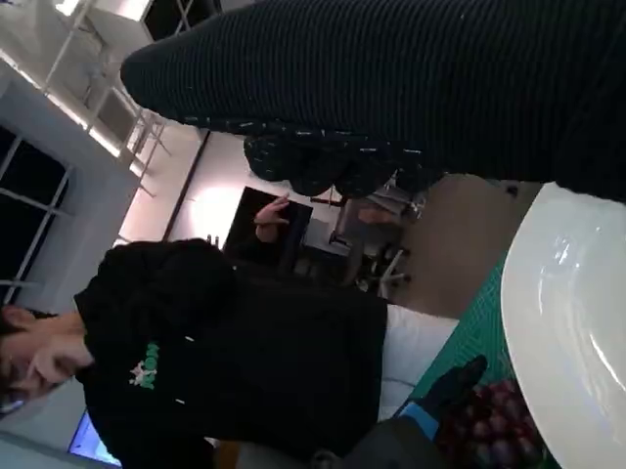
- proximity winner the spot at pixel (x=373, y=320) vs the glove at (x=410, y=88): the glove at (x=410, y=88)
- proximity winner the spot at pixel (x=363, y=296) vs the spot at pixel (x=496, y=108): the spot at pixel (x=496, y=108)
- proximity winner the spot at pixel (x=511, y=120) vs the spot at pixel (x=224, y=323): the spot at pixel (x=511, y=120)
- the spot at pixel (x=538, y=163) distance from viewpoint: 2.7 inches
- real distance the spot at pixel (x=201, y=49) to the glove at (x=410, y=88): 1.8 inches
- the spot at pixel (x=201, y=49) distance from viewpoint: 3.3 inches
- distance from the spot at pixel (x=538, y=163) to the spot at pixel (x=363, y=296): 26.7 inches
